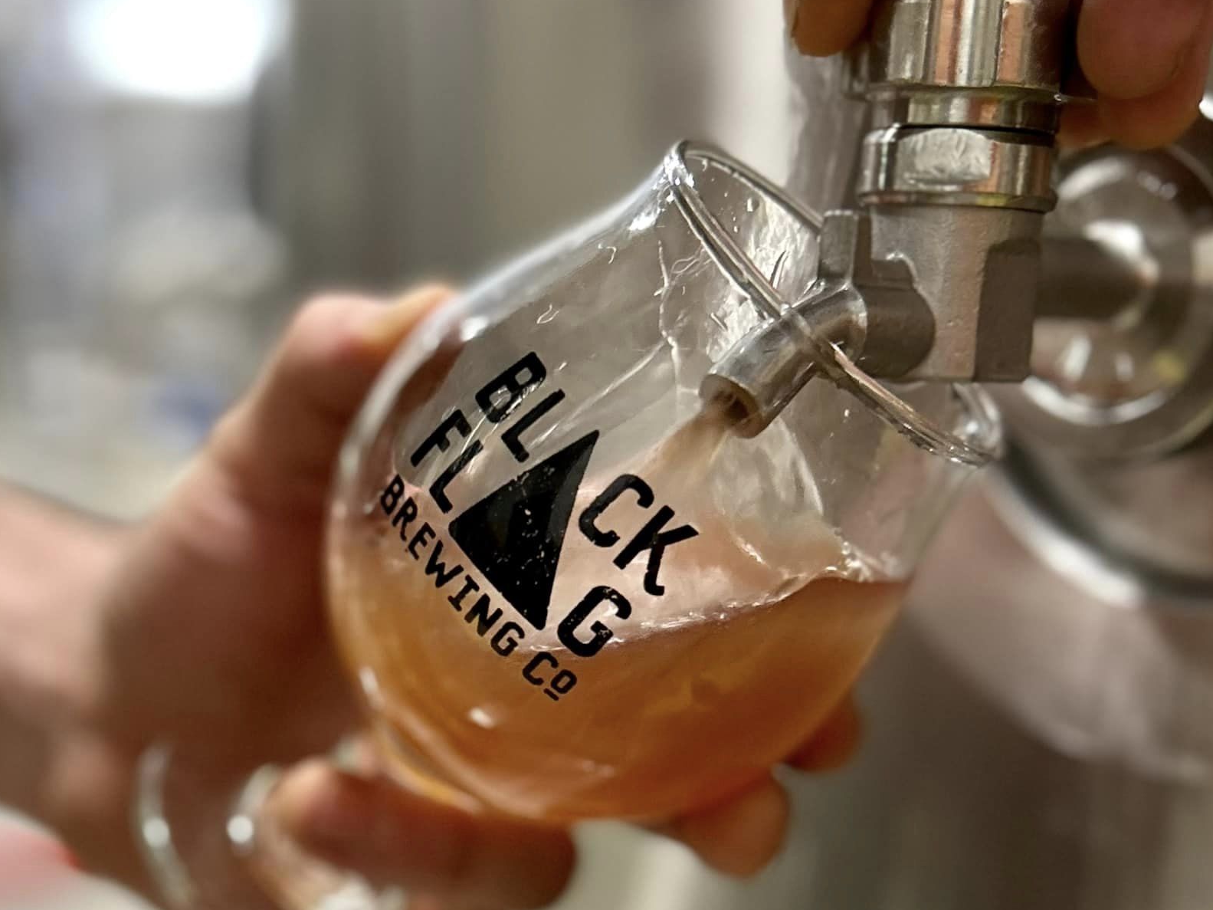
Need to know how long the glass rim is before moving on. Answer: Approximately 0.069 m.
